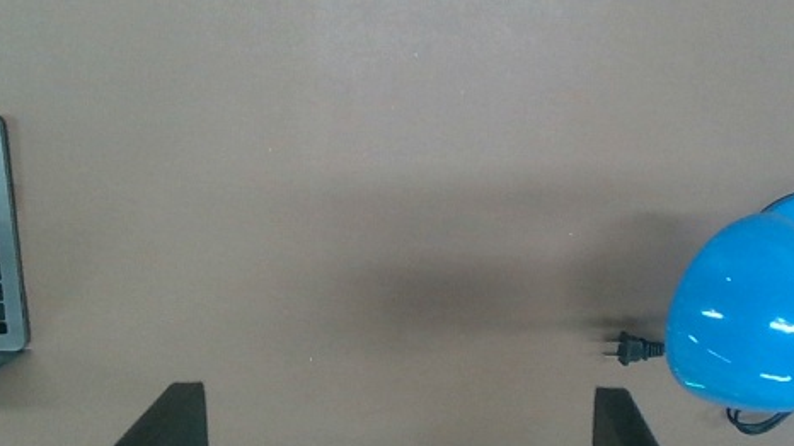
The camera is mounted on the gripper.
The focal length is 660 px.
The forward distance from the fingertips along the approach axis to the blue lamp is 166 millimetres.
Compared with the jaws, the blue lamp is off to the right.
